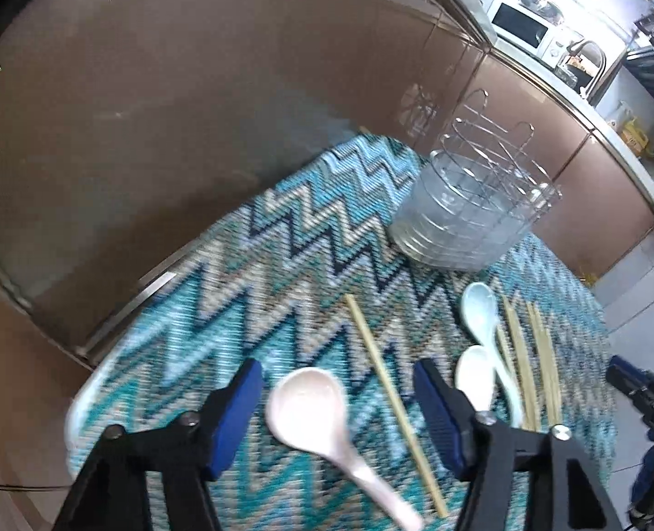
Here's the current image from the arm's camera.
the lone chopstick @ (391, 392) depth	7.2 inches
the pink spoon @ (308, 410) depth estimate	6.0 inches
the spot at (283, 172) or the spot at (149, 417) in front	the spot at (149, 417)
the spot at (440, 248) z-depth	9.7 inches
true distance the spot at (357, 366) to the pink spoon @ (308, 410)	2.1 inches
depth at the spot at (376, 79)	12.5 inches
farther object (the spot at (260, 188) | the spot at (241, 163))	the spot at (260, 188)
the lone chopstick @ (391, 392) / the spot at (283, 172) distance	10.0 inches
